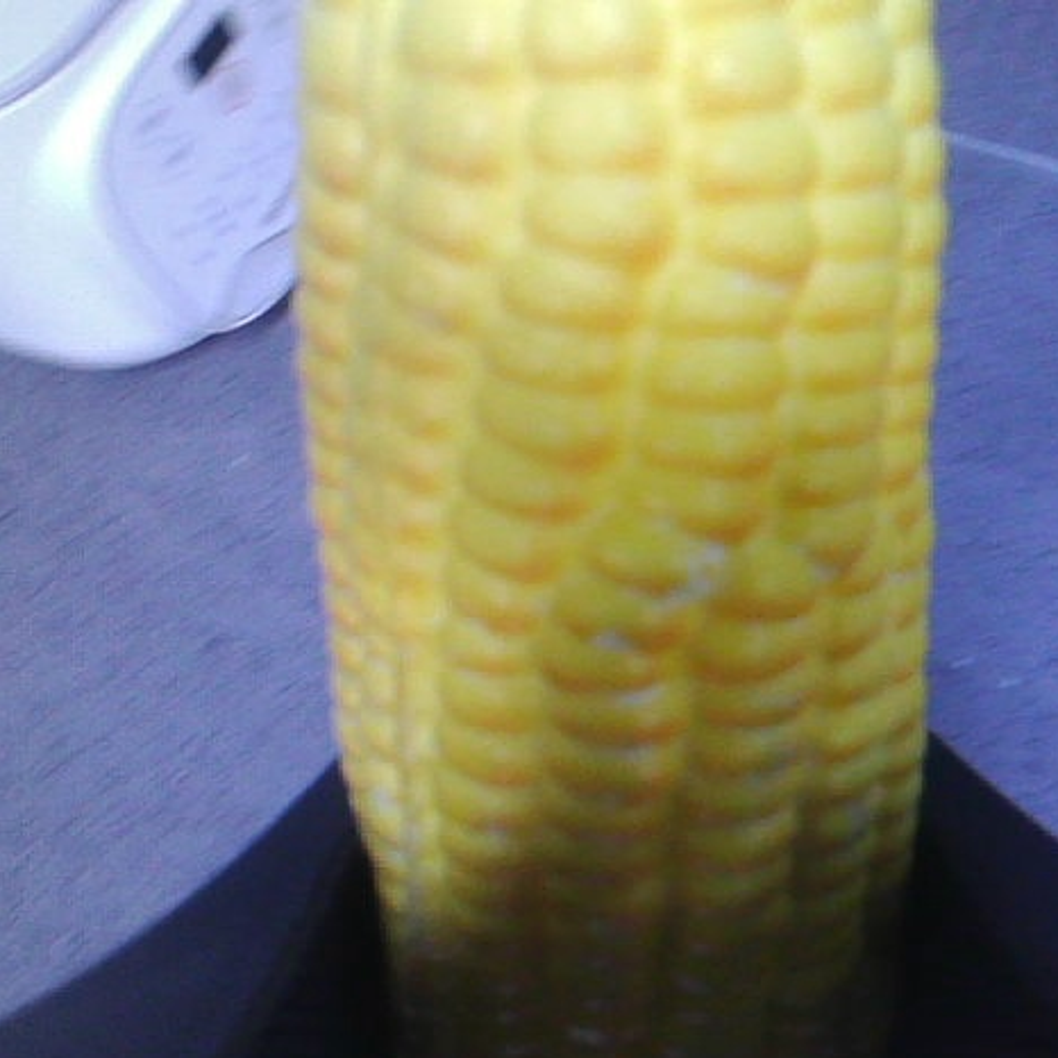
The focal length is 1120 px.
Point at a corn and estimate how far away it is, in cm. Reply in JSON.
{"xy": [623, 239], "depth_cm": 7.4}
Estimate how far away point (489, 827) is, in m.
0.089
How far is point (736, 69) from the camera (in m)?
0.069
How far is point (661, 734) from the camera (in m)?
0.084
